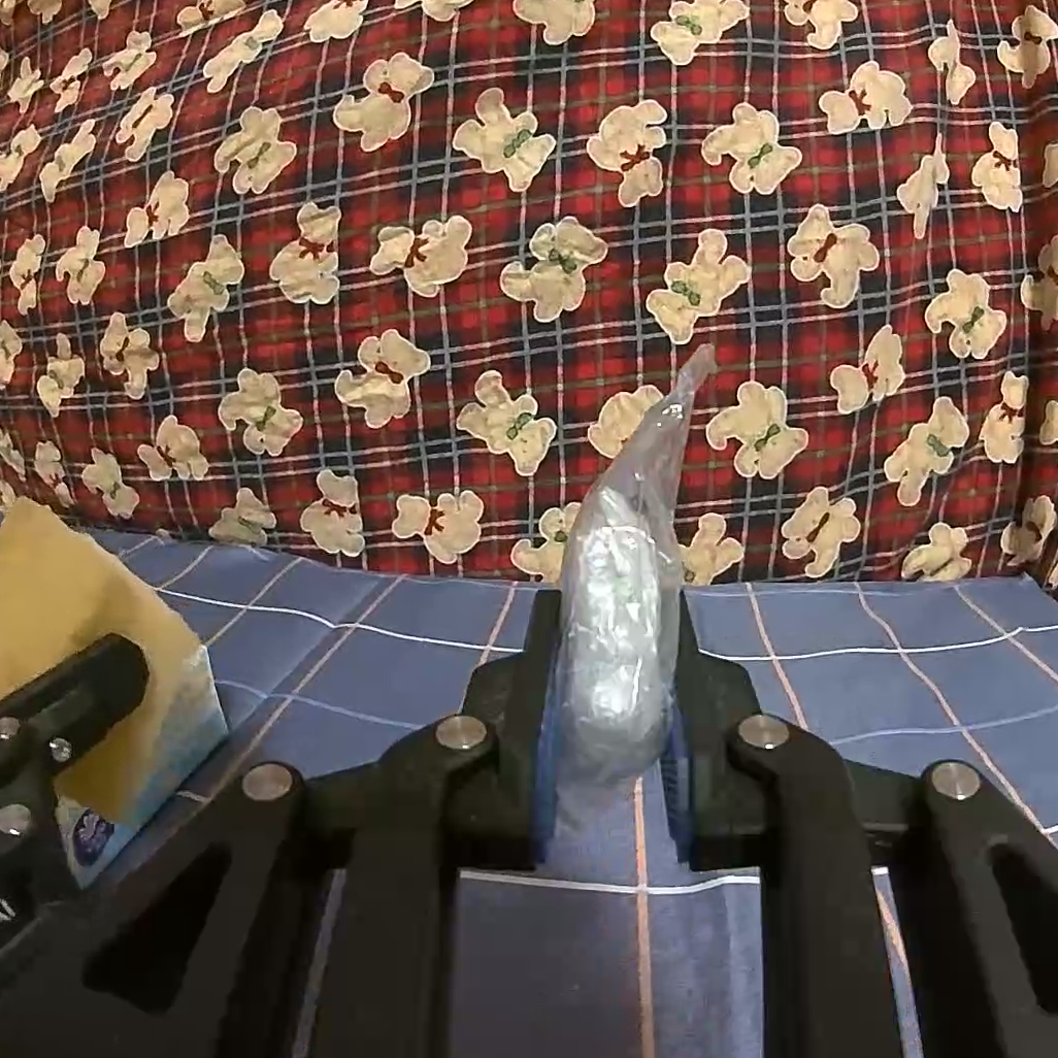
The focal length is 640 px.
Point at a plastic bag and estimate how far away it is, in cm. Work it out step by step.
Position in the image: (621, 574)
Endpoints: (562, 577), (680, 591)
Size in pixels = √((680 - 562)² + (591 - 577)²) = 119 px
Real size ≈ 1.9 cm
Depth = focal length × real size / size in pixels = 640 × 1.9 / 119 = 10.2 cm
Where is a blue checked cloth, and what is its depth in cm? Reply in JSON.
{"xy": [615, 956], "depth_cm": 15.8}
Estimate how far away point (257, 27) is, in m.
0.392
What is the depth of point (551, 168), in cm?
42.0
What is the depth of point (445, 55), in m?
0.386
